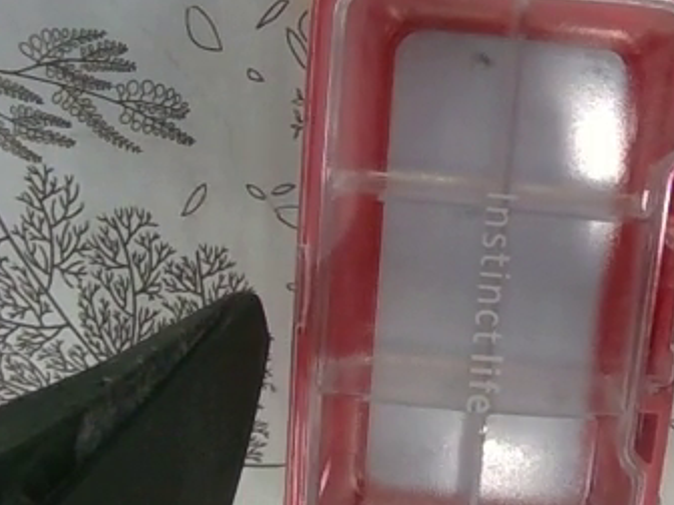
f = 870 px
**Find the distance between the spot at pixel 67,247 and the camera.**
177 mm

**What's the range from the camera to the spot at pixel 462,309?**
168 mm

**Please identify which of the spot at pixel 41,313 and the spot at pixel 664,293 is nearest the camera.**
the spot at pixel 664,293

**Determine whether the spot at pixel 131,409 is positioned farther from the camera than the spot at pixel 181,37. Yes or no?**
no

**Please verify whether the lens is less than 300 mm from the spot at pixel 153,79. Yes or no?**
yes

